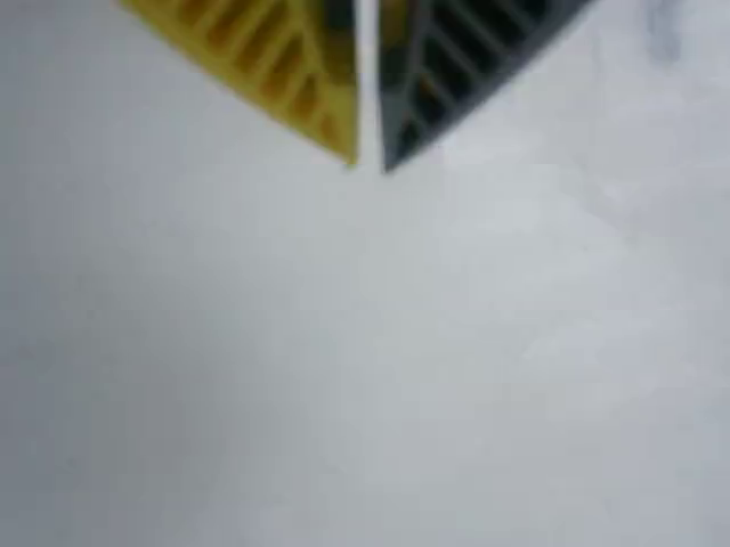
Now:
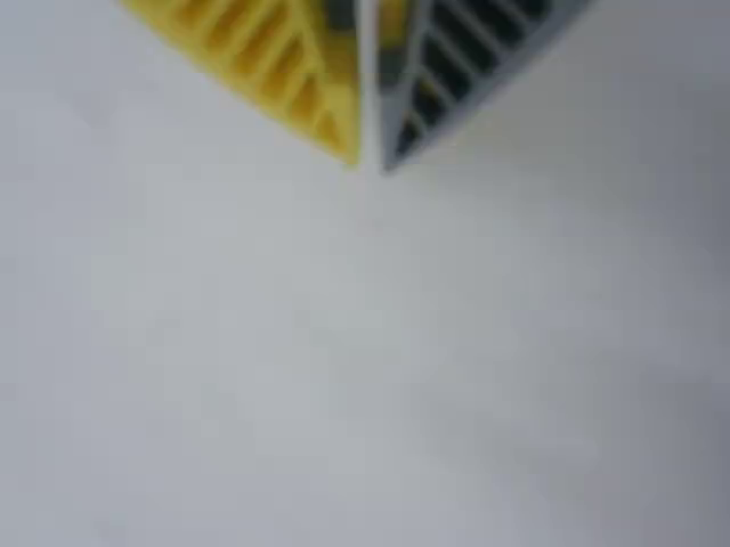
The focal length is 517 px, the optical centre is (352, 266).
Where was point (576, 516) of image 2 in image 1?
[560, 456]
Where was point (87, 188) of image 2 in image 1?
[205, 313]
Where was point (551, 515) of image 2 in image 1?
[542, 458]
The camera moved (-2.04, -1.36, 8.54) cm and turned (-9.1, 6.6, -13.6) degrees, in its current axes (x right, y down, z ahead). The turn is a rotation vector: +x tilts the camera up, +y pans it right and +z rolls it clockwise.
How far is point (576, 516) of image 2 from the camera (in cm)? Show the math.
Match in image 1: (560, 456)
Lens distortion: small
Without the rotation = (560, 456) rotated by (9.1, -6.6, 13.6) degrees = (449, 396)
Shift in x = 449 - 576 = -127 px
Pixels from centre = 449 - 352 = 97 px
Depth = (focal length · move right - pixels from centre · move ahead) / shift = (517 · (-2.04) - 97 · 8.54) / (-127) = (-1054.68 - 828.38) / (-127) = -1883.06 / (-127) = 14.8 cm
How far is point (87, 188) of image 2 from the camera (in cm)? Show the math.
Match in image 1: (205, 313)
Lens distortion: small
Without the rotation = (205, 313) rotated by (9.1, -6.6, 13.6) degrees = (140, 187)
Shift in x = 140 - 87 = 53 px
Pixels from centre = 140 - 352 = -212 px
Depth = (focal length · move right - pixels from centre · move ahead) / shift = (517 · (-2.04) - (-212) · 8.54) / 53 = (-1054.68 - (-1810.48)) / 53 = 755.8 / 53 = 14.3 cm
